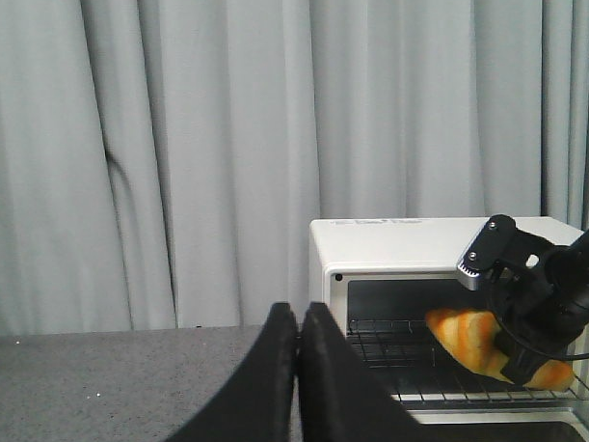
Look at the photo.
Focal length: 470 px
Check: the point at <549, 191> nearer than 600 millimeters to camera?
A: Yes
B: No
B
Check whether the distance from the camera to the point at <543, 111> is below 370 millimeters.
A: No
B: Yes
A
Tell me if the point at <145, 200> is nearer to the camera than 600 millimeters.
A: No
B: Yes
A
